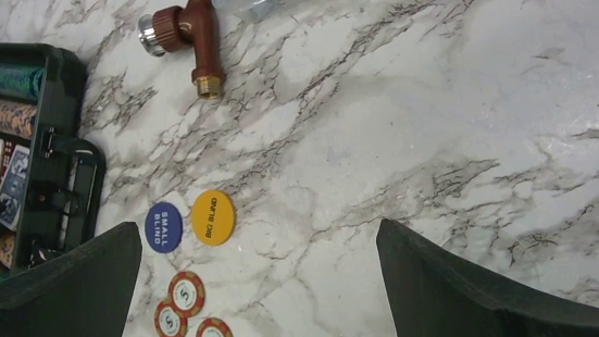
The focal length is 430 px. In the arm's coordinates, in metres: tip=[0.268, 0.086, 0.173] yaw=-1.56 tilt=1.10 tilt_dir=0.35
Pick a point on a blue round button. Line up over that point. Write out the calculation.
Blue round button: pixel (162, 222)
Going straight down, the gripper lands at: (401, 229)
Offset right in the image ≈ -0.221 m
Offset up in the image ≈ 0.008 m
Image right, in the arm's axes = (cos(yaw), sin(yaw)) = (cos(-1.56), sin(-1.56)) = (0.011, -1.000)
Image up, in the arm's axes = (-sin(yaw), cos(yaw)) = (1.000, 0.011)
Move = offset right × image right + offset up × image up = -0.221 × (0.011, -1.000) + 0.008 × (1.000, 0.011) = (0.006, 0.221) m
New position = tip + move = (0.268, 0.086) + (0.006, 0.221) = (0.274, 0.307) m
Distance to move = √(0.006² + 0.221²) = 0.221 m
Already lined up (within 0.02 m)? 0.221 ≥ 0.02, so no
